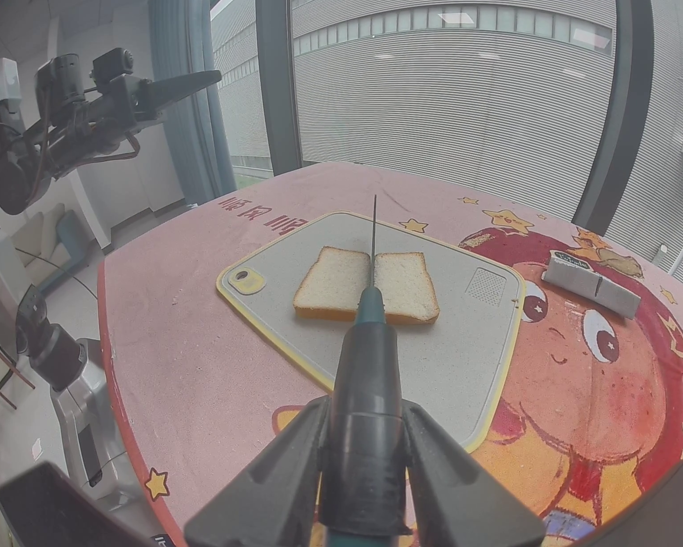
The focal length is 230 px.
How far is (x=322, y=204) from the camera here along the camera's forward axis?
0.367 metres

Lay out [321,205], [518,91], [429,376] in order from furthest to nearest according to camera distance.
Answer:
[518,91]
[321,205]
[429,376]

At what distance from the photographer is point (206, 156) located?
1.549m

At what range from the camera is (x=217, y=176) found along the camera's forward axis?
1.599 metres

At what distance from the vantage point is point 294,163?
1341 millimetres

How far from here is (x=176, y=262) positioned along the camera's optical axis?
0.268 meters

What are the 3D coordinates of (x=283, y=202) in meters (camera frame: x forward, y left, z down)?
(0.384, 0.100, -0.120)

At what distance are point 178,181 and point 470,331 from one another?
3789 millimetres

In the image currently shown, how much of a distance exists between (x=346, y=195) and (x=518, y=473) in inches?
16.08

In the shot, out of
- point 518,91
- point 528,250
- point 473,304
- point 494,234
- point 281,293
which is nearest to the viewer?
point 473,304

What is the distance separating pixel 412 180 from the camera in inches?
17.84

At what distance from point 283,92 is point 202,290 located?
133.0 cm

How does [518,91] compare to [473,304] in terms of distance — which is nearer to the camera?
[473,304]

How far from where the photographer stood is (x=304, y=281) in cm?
19.2

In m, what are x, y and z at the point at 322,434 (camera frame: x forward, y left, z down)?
(0.067, 0.007, 0.053)

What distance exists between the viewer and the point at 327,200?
379 millimetres

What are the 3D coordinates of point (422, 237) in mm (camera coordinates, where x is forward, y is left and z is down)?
(262, -96, -43)

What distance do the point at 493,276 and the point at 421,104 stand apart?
2.868 ft

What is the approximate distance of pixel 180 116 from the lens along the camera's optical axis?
1.505m

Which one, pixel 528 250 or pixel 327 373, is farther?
pixel 528 250

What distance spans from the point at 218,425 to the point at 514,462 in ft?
0.572

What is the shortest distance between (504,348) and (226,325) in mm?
218

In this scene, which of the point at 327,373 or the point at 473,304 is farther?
the point at 473,304
